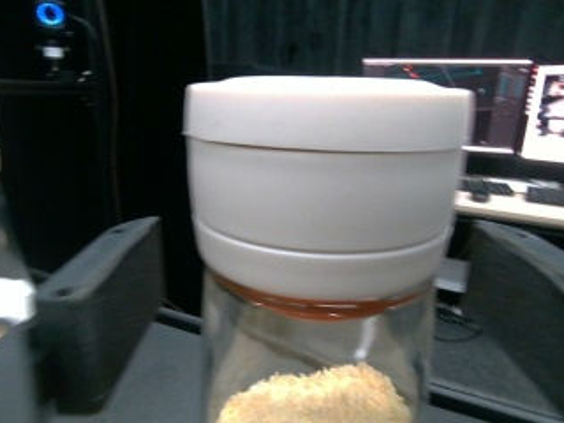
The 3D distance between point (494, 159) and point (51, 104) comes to 68in.
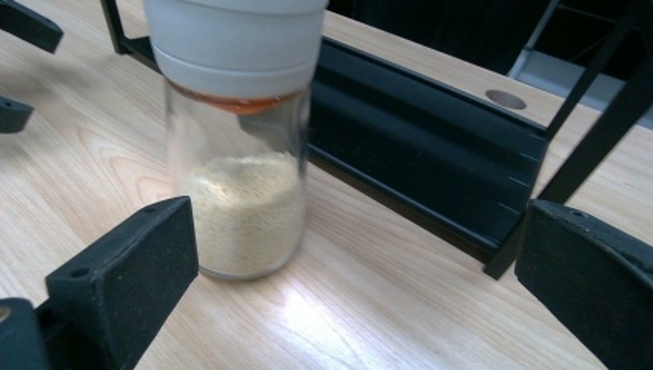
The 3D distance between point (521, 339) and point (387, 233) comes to 3in.
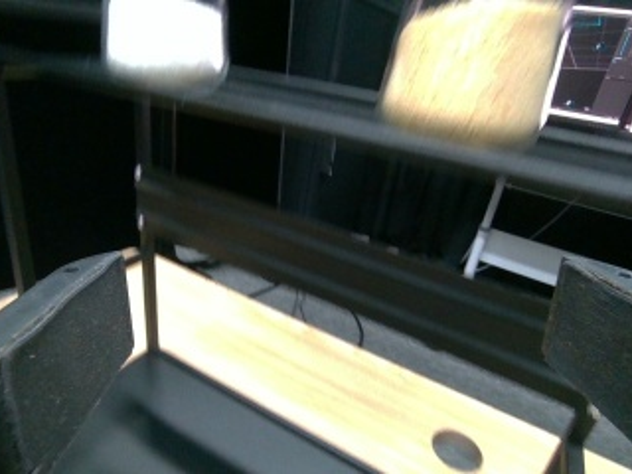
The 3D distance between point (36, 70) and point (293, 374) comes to 13in.
